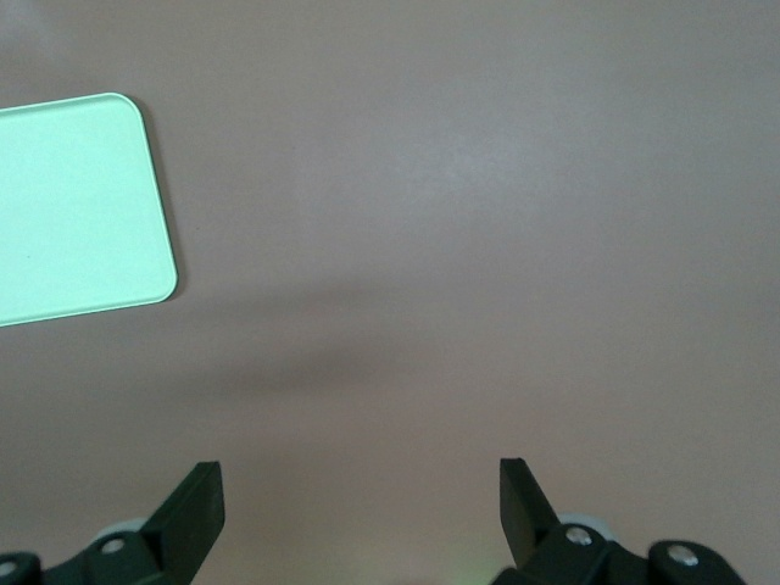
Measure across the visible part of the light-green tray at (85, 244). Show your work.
Actual span ≈ 26.7 cm
Edges: (58, 102), (90, 311)
Apparent span = sqrt((90 - 58)^2 + (311 - 102)^2) = 211 px
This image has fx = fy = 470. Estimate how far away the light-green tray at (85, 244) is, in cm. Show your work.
Depth = focal length * actual span / apparent span = 470 * 26.7 / 211 = 59.5 cm
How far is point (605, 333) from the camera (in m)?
0.626
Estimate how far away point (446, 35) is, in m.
0.571
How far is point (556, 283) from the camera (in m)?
0.617
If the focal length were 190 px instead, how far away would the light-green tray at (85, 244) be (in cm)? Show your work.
Depth = focal length * actual span / apparent span = 190 * 26.7 / 211 = 24.0 cm
